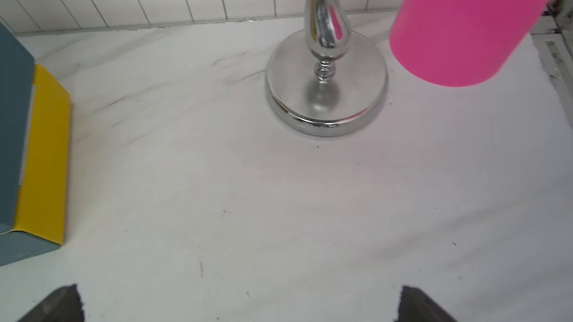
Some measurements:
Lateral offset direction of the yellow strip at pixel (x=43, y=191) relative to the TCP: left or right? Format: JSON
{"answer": "left"}
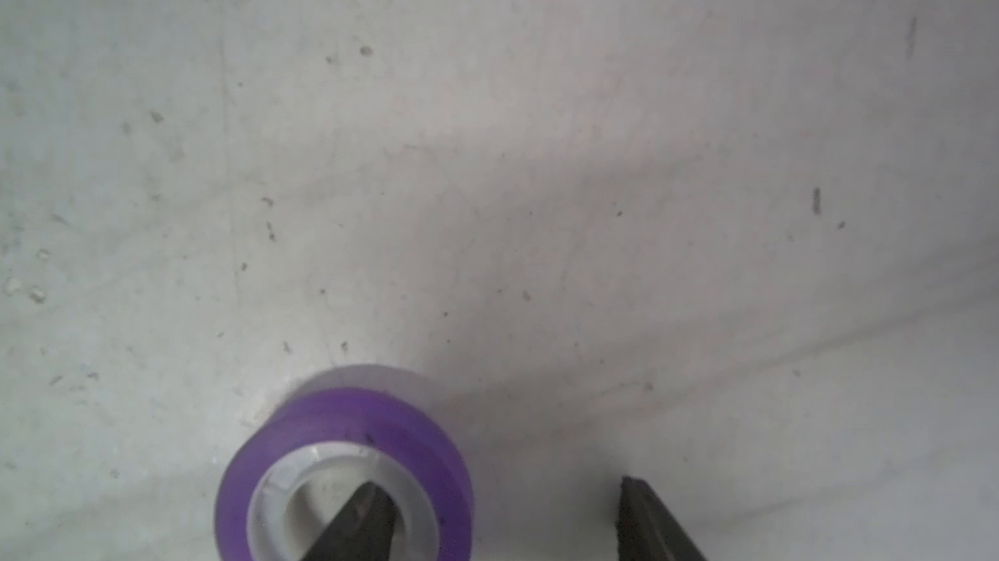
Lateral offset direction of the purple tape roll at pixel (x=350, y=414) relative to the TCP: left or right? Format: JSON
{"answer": "left"}
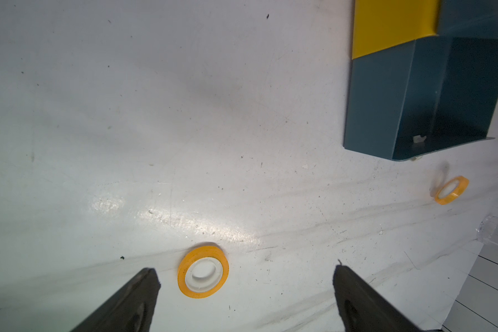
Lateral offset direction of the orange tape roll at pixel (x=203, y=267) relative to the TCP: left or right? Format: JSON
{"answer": "left"}
